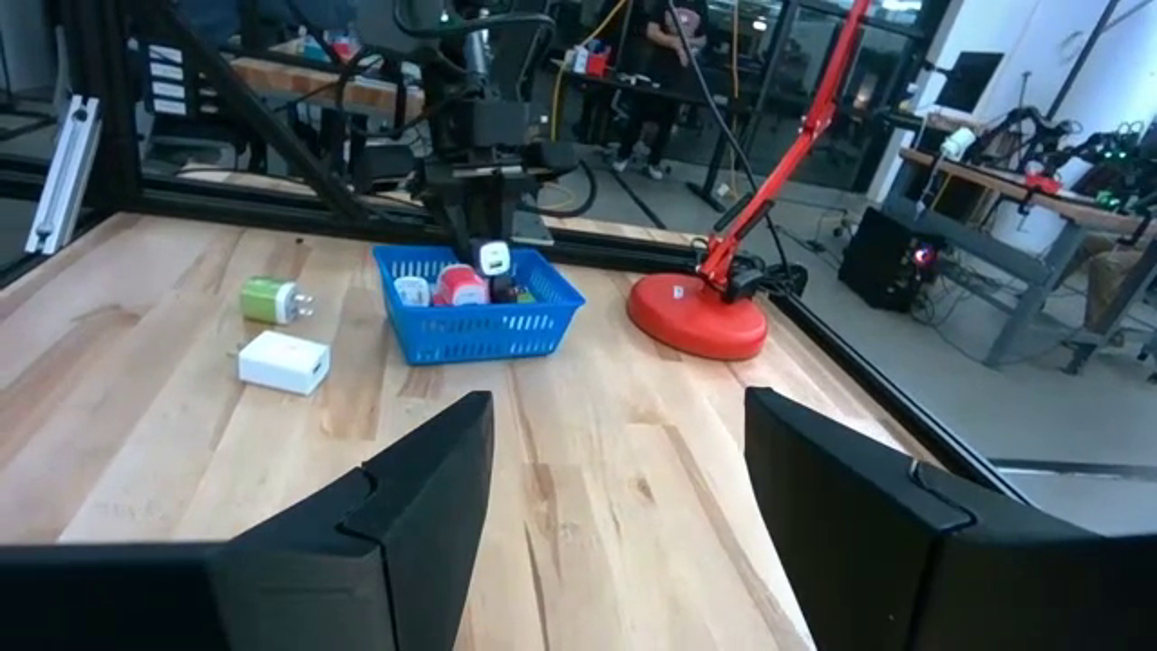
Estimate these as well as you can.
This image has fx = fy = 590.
Operator: width of the white block seen at (282, 362)? A rough figure will do. Reply in plain English.
Robot: Probably around 36 millimeters.
Operator: How far does the camera sit from the white block seen at (282, 362)? A rough figure will do. Reply in plain English.
Robot: That's 387 millimeters.
